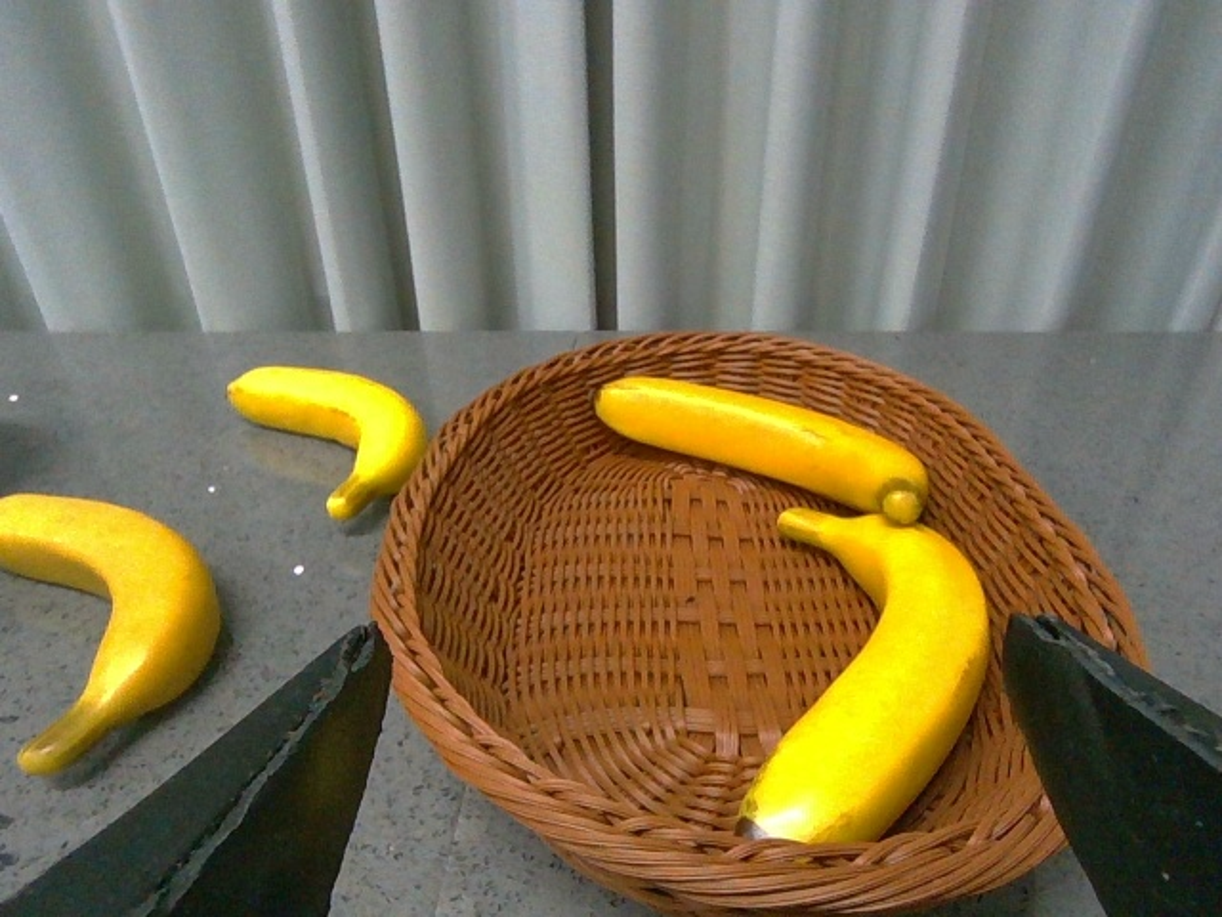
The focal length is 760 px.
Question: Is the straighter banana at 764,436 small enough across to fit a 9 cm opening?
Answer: Yes.

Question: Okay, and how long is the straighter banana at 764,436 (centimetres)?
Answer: Maybe 17.5 cm.

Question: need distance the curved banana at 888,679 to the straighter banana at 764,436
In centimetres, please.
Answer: Just about 16.6 cm.

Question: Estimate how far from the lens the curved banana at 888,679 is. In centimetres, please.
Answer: The curved banana at 888,679 sits about 24.2 cm away.

